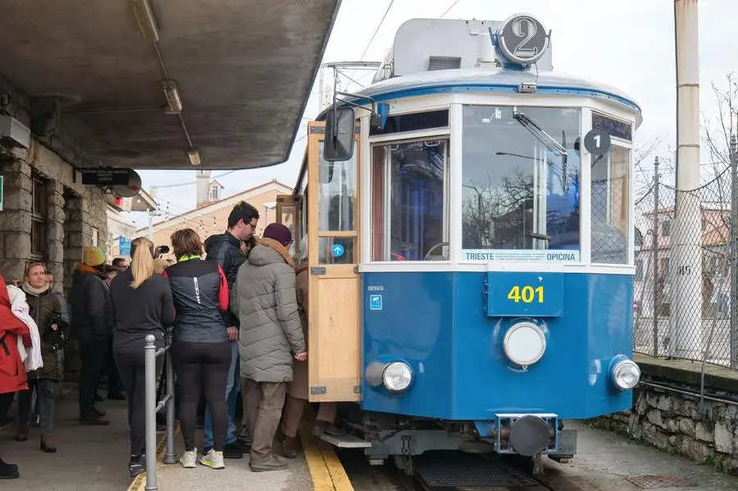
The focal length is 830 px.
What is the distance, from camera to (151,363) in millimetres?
5355

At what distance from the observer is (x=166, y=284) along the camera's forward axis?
6.07m

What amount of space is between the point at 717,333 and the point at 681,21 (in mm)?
3472

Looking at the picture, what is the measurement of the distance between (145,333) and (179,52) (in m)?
3.05

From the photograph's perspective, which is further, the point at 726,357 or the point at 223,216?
the point at 223,216

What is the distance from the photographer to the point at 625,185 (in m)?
6.56

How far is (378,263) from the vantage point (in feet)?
20.7

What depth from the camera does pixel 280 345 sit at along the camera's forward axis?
6.32 metres

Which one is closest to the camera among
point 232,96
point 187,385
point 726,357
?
point 187,385

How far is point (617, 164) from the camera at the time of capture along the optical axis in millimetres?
6531

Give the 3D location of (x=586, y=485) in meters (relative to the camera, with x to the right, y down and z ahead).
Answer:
(1.85, 2.04, 7.02)

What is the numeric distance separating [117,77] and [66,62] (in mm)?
647

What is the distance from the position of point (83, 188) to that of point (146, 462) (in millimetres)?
8349

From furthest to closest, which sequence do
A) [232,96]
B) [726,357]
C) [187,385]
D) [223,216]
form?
[223,216] > [232,96] > [726,357] > [187,385]

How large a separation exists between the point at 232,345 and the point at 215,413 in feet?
3.04

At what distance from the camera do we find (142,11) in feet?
21.4

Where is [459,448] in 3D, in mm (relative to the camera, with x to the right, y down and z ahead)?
(707, 1586, 6438)

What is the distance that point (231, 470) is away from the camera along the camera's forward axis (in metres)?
6.27

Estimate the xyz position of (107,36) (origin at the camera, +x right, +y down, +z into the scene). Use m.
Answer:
(-2.30, -1.84, 7.26)

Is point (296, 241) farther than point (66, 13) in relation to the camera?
Yes

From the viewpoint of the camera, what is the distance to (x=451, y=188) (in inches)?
240

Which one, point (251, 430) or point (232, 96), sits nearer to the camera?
point (251, 430)

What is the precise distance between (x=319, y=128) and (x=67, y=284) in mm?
7493
